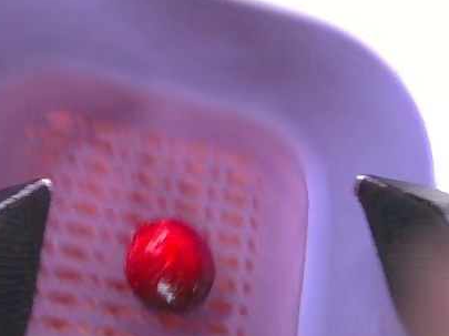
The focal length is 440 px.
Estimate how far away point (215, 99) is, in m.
0.170
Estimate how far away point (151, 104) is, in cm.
16.7
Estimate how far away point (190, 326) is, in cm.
14.8
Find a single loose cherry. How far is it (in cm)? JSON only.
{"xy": [169, 264], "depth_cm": 14.2}
